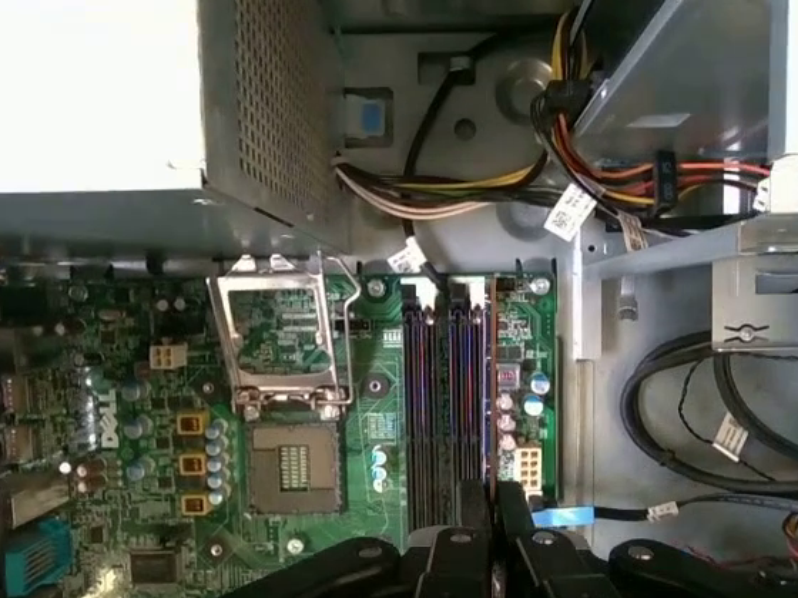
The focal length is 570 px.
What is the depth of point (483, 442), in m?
0.241
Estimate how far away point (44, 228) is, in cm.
15.3
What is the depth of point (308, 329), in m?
0.249
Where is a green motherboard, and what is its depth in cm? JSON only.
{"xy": [195, 499], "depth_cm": 24.8}
